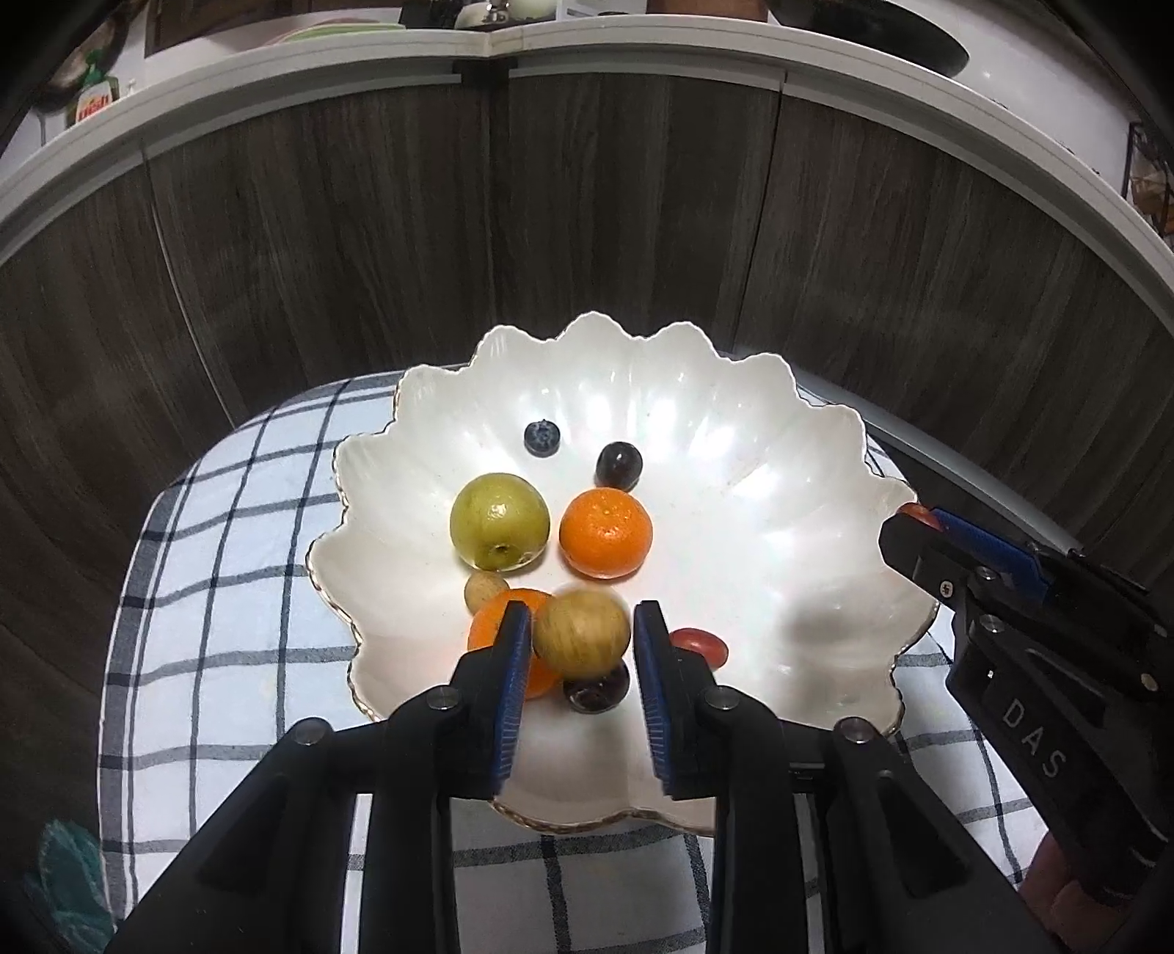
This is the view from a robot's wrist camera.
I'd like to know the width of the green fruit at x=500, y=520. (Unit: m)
0.05 metres
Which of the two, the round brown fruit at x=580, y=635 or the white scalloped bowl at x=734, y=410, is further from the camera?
the white scalloped bowl
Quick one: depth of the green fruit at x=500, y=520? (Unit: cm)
20 centimetres
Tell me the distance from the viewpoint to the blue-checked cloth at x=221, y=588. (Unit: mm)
207 millimetres
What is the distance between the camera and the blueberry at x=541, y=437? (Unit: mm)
274 millimetres
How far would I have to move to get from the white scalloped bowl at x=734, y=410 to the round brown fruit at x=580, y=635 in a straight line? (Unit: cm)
21 centimetres
